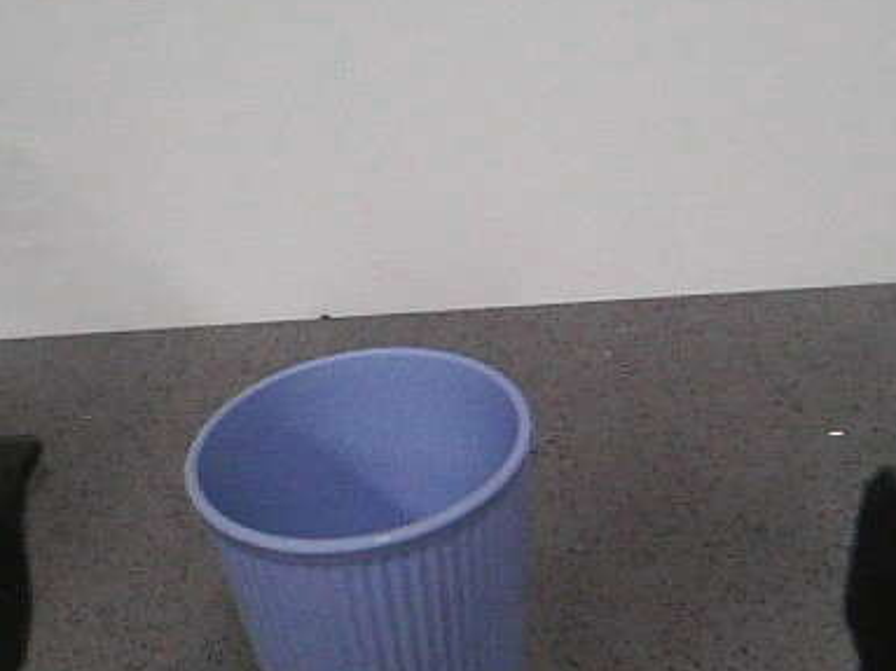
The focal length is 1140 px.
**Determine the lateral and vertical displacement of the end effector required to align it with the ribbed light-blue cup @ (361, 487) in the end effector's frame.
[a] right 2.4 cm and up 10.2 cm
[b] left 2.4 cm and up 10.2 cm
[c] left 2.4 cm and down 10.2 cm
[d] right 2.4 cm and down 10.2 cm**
[c]

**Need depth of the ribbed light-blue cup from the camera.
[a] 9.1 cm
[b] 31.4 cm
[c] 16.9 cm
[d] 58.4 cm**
[b]

